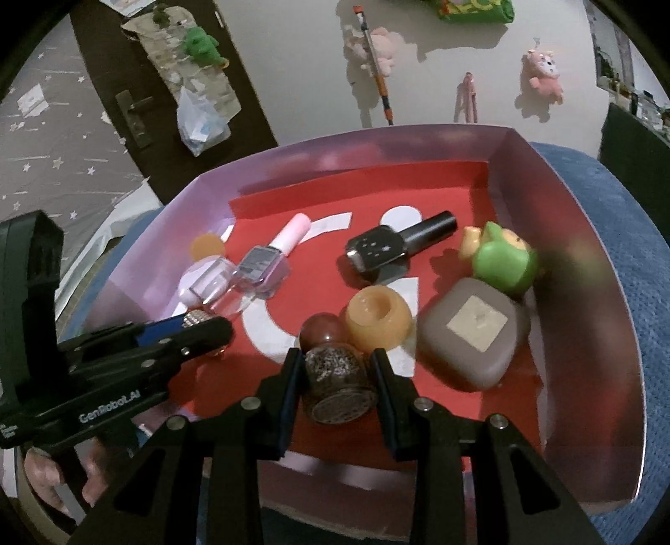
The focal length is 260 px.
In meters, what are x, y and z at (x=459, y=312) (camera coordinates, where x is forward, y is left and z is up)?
(0.110, -0.058, -0.010)

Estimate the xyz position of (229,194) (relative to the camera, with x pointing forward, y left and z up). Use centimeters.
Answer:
(25.5, 11.8, 10.8)

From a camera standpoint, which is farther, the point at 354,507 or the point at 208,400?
the point at 208,400

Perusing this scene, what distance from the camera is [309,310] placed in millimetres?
167

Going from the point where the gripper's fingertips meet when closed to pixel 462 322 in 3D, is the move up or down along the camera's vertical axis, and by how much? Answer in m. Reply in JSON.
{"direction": "up", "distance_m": 0.022}

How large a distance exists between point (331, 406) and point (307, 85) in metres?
1.39

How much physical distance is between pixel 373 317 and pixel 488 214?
0.12m

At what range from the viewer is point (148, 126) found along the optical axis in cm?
59.7

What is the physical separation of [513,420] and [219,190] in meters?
0.32

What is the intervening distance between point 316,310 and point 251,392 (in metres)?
0.07

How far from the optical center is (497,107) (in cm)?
75.9

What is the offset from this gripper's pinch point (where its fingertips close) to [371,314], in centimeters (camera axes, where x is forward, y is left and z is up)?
(0.8, -1.8, 2.4)

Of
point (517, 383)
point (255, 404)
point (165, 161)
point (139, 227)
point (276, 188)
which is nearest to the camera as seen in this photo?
point (255, 404)

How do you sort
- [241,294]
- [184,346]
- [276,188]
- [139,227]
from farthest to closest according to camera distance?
[139,227] → [276,188] → [241,294] → [184,346]

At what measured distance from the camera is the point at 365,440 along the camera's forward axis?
106 mm

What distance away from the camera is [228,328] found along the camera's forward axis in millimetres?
154

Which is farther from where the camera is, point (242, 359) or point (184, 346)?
point (242, 359)

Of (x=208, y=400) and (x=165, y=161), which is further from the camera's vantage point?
(x=165, y=161)

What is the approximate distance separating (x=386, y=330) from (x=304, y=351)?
42mm

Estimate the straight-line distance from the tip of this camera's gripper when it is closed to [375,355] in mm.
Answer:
30

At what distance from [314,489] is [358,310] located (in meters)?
0.10

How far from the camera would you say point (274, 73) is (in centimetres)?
93.7

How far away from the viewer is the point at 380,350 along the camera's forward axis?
10.9 centimetres

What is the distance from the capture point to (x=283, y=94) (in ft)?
3.40

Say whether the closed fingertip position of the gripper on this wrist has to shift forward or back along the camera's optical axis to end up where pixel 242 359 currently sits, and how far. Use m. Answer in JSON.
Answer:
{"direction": "forward", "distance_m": 0.027}

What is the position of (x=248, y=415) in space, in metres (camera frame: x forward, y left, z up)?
(0.069, 0.027, -0.038)

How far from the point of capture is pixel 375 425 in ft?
0.36
